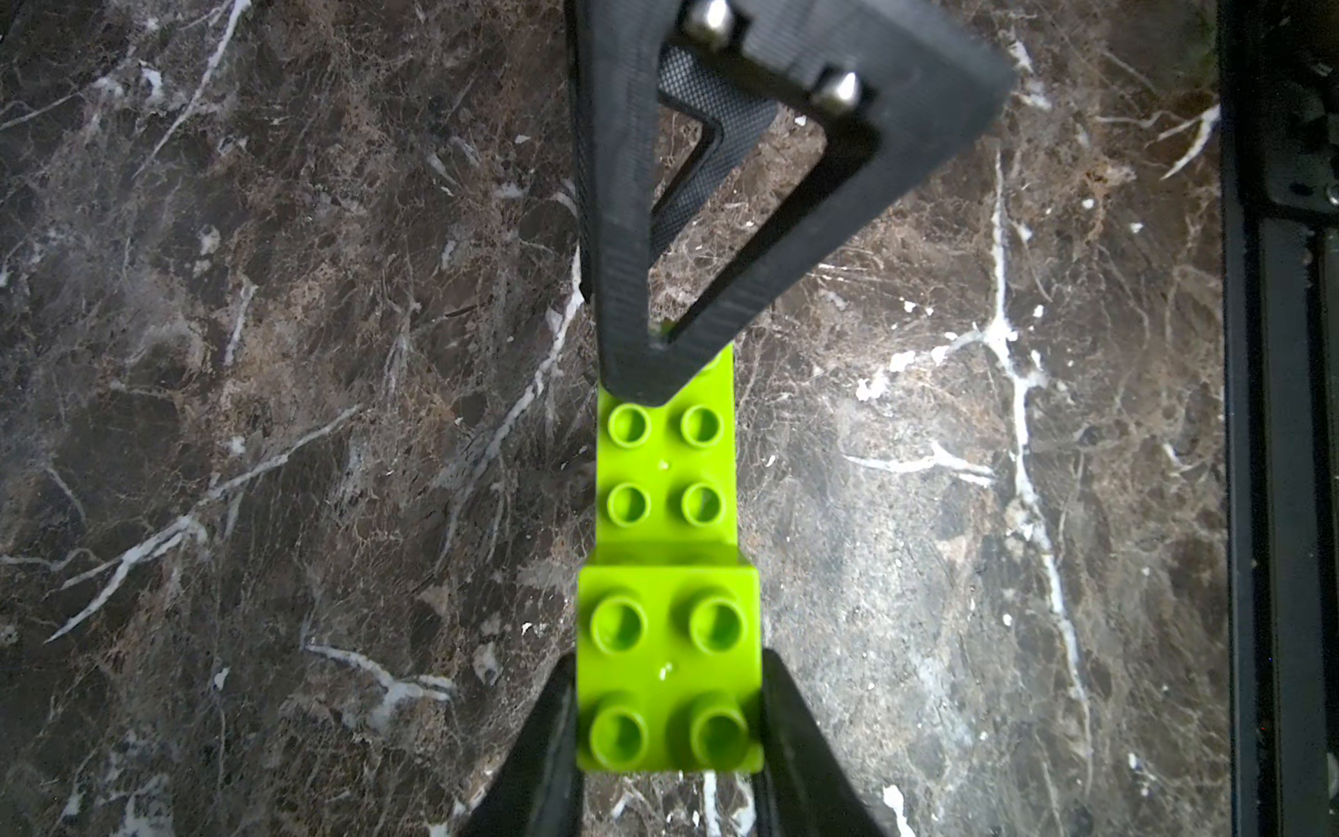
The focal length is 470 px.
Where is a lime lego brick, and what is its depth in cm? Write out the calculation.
Location: (667, 588)
Edges: (588, 561), (742, 559)
Apparent size = √((742 - 588)² + (561 - 559)²) = 154 px
Actual size ≈ 2.8 cm
Distance from the camera = focal length · actual size / apparent size = 470 · 2.8 / 154 = 8.5 cm
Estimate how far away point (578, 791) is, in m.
0.085
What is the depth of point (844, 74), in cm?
6.7
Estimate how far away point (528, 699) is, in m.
0.212
